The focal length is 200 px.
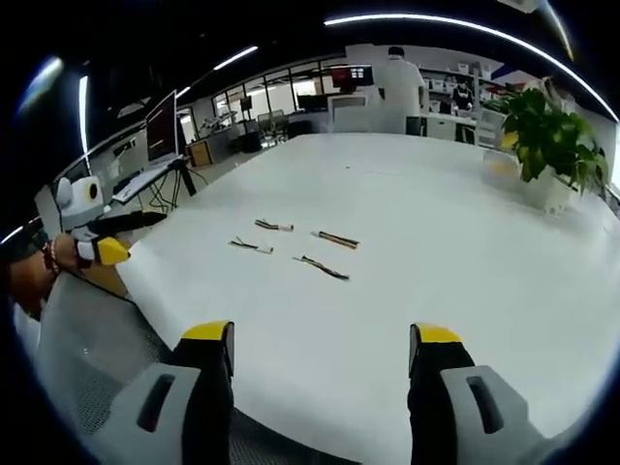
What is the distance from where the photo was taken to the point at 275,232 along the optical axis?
1.186 ft

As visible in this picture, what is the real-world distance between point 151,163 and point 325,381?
3.241 ft

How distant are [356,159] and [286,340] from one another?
0.589m

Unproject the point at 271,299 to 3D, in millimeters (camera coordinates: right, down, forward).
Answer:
(-58, 83, 246)

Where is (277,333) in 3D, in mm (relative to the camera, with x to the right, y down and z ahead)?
(-45, 111, 207)

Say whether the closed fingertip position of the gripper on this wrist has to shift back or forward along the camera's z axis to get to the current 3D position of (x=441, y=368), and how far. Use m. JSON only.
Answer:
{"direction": "back", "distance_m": 0.070}

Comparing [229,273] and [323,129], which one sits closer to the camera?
[229,273]

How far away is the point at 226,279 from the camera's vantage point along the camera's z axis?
284 millimetres

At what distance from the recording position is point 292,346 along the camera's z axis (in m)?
0.193

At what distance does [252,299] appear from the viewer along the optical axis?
0.817 feet

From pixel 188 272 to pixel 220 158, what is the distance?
5.134 meters

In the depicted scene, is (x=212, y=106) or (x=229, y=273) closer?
(x=229, y=273)

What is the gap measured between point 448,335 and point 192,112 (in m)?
7.211

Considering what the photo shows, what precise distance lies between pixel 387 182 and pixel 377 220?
0.551 ft

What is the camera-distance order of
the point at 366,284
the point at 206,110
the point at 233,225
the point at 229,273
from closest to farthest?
the point at 366,284 → the point at 229,273 → the point at 233,225 → the point at 206,110

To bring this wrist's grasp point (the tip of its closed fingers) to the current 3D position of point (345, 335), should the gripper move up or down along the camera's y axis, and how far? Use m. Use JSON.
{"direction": "down", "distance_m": 0.051}

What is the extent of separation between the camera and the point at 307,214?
1.295 feet

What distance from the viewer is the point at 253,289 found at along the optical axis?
263mm

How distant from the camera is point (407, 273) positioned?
246 mm

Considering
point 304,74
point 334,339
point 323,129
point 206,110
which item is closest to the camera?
point 334,339

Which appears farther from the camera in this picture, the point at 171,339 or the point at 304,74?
the point at 304,74

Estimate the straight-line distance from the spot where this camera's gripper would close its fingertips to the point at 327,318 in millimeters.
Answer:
96

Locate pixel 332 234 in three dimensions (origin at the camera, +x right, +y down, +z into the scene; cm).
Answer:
(2.5, 0.0, 33.4)

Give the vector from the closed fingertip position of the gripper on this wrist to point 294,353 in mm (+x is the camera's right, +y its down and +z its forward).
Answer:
(-35, 68, 59)

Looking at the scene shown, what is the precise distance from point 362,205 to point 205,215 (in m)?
0.388

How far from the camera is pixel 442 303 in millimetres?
200

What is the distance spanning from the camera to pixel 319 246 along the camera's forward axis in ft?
1.035
